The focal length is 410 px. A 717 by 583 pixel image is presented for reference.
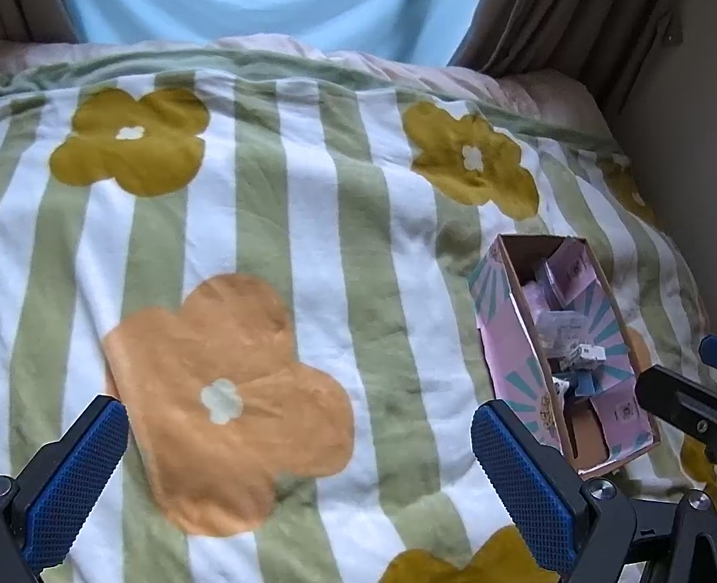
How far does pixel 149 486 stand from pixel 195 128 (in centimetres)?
52.1

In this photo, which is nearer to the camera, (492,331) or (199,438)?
(199,438)

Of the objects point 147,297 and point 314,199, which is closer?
point 147,297

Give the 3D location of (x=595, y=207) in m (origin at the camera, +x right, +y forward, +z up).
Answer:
(0.481, 0.716, 0.164)

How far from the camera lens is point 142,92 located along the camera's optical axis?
1.946 ft

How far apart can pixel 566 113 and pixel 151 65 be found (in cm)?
100.2

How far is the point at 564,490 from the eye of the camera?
0.245 ft

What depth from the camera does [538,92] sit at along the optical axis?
3.116 ft

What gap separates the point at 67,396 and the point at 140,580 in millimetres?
208

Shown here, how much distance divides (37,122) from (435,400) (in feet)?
2.507

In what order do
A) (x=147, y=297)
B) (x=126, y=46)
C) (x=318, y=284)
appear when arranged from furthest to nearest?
(x=126, y=46) > (x=318, y=284) > (x=147, y=297)

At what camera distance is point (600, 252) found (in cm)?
65.4

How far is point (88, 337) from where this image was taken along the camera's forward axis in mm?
386

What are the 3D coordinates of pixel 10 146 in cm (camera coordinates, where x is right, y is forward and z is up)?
(-56.4, 46.6, 24.9)

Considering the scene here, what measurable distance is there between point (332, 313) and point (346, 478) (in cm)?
20.0

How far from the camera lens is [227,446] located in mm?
394

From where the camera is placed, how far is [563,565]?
6.5cm

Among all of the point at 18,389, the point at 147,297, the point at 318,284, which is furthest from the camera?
the point at 318,284

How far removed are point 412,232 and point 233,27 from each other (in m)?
0.677

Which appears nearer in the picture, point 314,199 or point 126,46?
point 314,199

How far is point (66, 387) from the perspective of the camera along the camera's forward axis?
34.9 centimetres

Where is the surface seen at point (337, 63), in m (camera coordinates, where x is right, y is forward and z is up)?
(-0.029, 0.742, 0.460)

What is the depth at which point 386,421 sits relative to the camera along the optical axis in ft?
1.513
